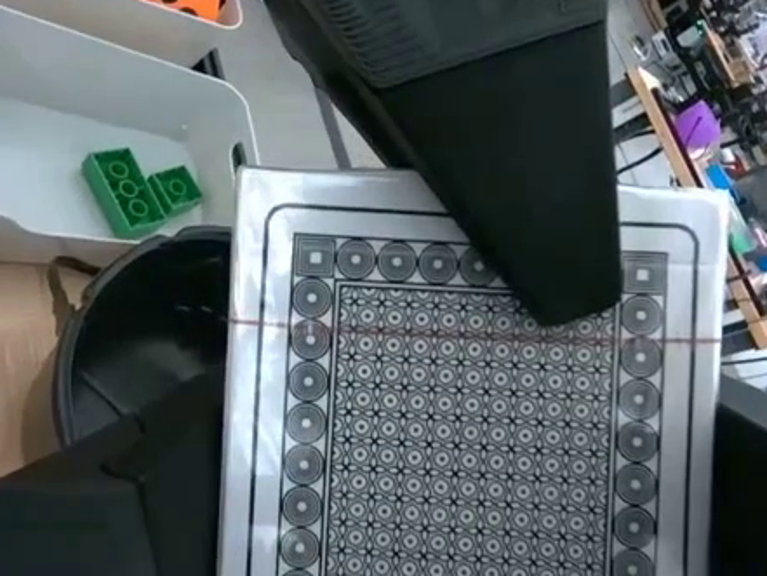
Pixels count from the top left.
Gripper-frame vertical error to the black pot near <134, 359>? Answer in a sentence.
For the arm to point straight at the black pot near <134, 359>, its up/down shift in the end effector's frame is 137 millimetres down.
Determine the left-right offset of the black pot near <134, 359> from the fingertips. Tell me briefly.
184 millimetres to the left, more or less.
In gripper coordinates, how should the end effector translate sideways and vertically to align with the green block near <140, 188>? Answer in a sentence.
Shift 200 millimetres to the left and 38 millimetres down.
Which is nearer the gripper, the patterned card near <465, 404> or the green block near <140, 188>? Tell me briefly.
the patterned card
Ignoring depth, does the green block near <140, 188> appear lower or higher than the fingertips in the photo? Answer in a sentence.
In the photo, the green block near <140, 188> appears higher than the fingertips.
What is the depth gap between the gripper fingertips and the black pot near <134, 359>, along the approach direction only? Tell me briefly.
Looks like 239 millimetres.
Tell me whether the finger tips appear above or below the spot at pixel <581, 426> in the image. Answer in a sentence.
In the image, the finger tips are above the spot at pixel <581, 426>.
